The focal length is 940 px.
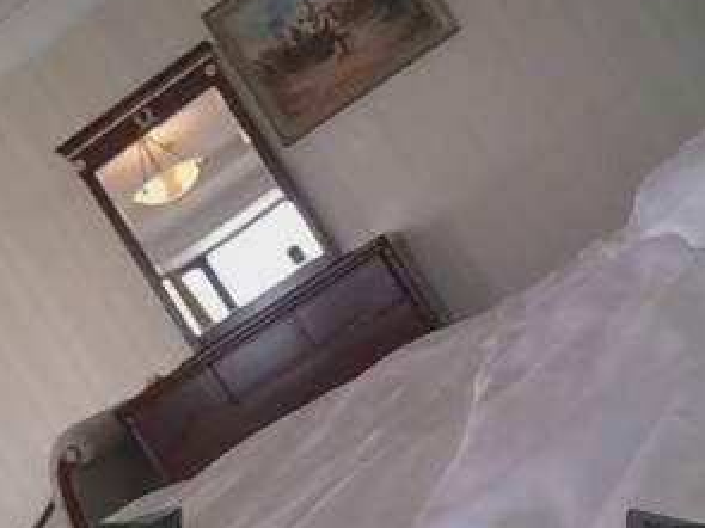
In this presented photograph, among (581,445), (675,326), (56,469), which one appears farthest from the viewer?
(56,469)

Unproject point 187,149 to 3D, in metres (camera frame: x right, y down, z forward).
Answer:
(-0.647, -0.448, 3.714)

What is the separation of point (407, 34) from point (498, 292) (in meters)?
1.039

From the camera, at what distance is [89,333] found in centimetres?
382.9

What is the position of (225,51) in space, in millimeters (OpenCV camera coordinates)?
(-492, -824, 3692)

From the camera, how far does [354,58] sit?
11.893 ft

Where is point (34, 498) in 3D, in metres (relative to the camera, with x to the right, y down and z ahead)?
(-1.336, 0.987, 3.894)

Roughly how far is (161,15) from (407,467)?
10.946ft

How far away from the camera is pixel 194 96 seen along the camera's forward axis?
12.141 ft

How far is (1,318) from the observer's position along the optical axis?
3.879m

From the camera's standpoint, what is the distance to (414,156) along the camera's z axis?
3617 millimetres

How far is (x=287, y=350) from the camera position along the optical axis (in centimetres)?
323.0

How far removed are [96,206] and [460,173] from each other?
145.9cm

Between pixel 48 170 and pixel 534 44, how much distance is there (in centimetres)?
197.8

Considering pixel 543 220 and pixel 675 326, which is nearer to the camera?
pixel 675 326

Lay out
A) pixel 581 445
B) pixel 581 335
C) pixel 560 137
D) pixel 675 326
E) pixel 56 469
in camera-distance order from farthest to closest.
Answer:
pixel 560 137, pixel 56 469, pixel 581 335, pixel 675 326, pixel 581 445

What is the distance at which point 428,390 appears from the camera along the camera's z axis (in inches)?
40.69

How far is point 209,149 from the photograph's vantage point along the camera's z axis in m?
3.705

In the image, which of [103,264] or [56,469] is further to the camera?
[103,264]

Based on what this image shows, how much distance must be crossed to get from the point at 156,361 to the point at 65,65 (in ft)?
4.073

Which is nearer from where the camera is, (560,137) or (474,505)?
(474,505)

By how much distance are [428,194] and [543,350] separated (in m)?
2.874

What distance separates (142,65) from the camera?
375.0cm
